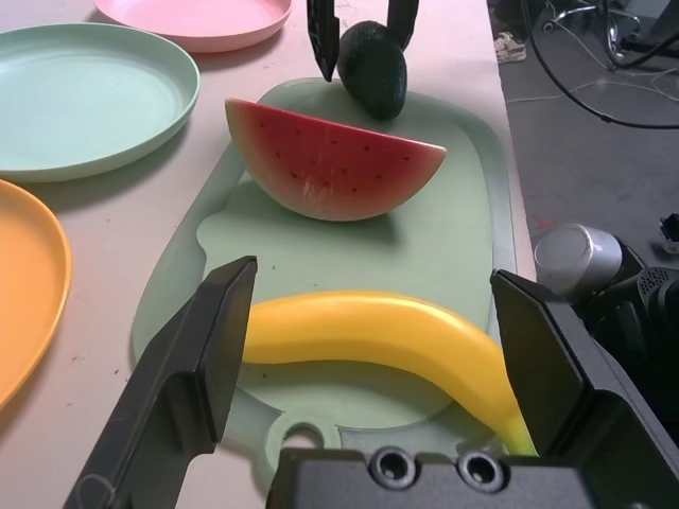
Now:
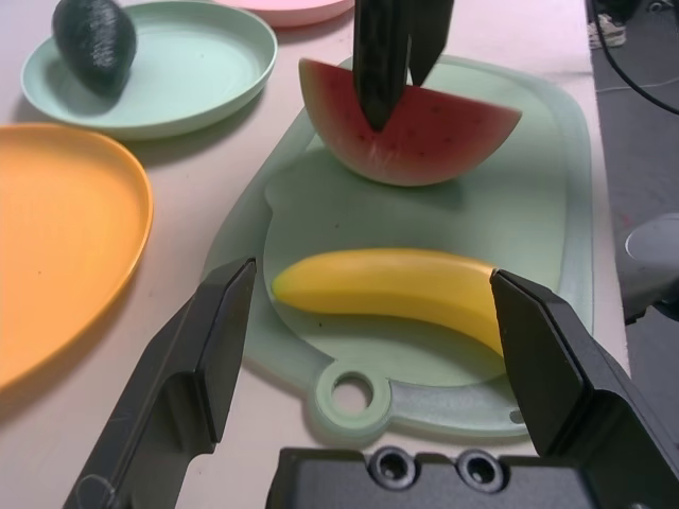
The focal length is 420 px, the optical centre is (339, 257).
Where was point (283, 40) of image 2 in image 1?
[205, 68]
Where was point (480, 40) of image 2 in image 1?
hidden
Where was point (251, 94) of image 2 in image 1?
[175, 129]
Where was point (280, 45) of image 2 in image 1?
[202, 73]
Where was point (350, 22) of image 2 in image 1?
[274, 48]
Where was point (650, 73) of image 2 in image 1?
[548, 87]
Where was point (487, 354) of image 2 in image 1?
[431, 390]
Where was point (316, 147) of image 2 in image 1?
[247, 183]
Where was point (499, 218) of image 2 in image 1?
[431, 249]
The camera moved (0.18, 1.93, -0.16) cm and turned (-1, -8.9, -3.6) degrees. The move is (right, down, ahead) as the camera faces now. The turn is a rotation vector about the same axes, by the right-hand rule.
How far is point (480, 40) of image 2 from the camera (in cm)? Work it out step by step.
Same point in image 1: hidden, so can't triangulate
Depth by eye ≈ 40.7 cm
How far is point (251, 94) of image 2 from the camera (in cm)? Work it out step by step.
Same point in image 1: (175, 129)
Lens distortion: small
Without the rotation = (175, 129) rotated by (1, 8.9, 3.6) degrees = (254, 119)
Disparity in y = 119 - 94 = 25 px
Pixels from centre = 119 - 257 = -138 px
Depth = (focal length · move down - pixels from centre · move ahead) / disparity = (420 · 1.93 - (-138) · (-0.16)) / 25 = (810.6 - 22.08) / 25 = 788.52 / 25 = 31.5 cm
